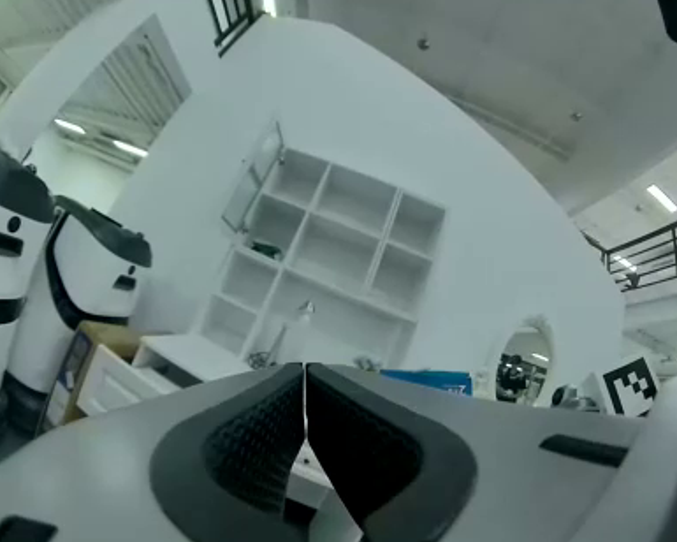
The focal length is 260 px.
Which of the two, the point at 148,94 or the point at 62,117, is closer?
the point at 148,94

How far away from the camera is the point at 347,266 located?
1.51 m

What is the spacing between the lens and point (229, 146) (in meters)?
1.63

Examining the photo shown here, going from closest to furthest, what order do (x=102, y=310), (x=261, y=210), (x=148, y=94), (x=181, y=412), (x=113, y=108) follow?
1. (x=181, y=412)
2. (x=102, y=310)
3. (x=261, y=210)
4. (x=148, y=94)
5. (x=113, y=108)

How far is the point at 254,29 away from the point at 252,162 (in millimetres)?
2224

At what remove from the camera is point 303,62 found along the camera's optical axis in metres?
1.85

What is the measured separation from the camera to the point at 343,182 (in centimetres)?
150.0

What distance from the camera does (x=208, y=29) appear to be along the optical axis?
147.0 cm

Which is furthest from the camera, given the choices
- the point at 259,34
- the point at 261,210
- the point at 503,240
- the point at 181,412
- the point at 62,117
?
the point at 62,117

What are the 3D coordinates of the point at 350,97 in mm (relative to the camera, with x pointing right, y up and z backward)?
(126, 1311, -1778)

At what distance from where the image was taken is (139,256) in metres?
1.10

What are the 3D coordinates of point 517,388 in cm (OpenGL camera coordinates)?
(157.7, -104.9, -211.3)

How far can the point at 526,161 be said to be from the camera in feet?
14.29

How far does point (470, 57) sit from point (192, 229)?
15.533 ft

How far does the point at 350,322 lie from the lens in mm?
1468

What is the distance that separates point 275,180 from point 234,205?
16.51 inches

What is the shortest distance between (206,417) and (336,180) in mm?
1542

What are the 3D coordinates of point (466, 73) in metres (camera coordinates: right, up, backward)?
(2.265, 3.194, -3.573)

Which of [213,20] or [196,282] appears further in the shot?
[213,20]

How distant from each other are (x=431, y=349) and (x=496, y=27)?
4.41 m

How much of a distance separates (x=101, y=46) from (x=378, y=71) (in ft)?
6.74

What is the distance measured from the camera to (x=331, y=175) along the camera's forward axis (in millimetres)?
1461

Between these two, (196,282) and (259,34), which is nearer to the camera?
(196,282)
